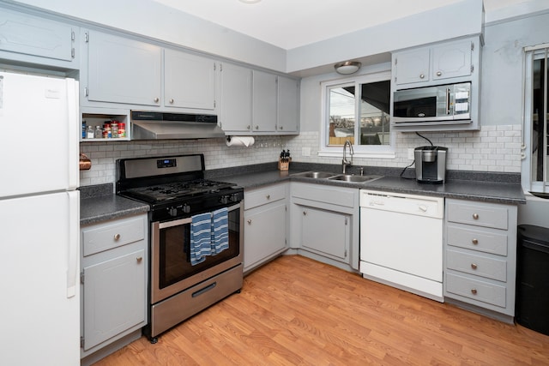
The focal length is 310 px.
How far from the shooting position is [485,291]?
2348 millimetres

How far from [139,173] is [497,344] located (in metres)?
2.93

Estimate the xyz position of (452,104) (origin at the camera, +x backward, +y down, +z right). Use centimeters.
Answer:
(-265, -68, 153)

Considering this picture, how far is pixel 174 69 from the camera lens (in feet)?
8.44

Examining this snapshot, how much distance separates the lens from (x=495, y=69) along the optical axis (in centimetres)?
276

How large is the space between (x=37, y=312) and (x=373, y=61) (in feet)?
11.4

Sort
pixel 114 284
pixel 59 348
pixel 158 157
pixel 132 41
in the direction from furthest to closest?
pixel 158 157
pixel 132 41
pixel 114 284
pixel 59 348

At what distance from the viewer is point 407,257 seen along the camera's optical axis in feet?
8.96

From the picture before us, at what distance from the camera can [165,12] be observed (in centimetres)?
244

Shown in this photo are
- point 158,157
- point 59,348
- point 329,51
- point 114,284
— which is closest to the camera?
point 59,348

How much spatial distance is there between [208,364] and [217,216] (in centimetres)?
102

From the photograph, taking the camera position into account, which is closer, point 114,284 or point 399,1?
point 114,284

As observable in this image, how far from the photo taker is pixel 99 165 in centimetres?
241

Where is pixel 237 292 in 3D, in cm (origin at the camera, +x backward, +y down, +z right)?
(-276, 98, -33)

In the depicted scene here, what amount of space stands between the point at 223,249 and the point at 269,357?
2.93 feet

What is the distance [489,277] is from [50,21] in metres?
3.48

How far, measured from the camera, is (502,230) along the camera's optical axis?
7.38 ft

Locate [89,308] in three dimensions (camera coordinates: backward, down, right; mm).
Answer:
(-1808, 735, -1085)

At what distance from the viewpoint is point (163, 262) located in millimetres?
2137

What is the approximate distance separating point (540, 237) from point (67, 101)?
3099mm

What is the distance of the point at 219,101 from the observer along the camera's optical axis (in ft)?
9.78

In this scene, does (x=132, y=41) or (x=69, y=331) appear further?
(x=132, y=41)

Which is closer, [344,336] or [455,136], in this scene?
[344,336]
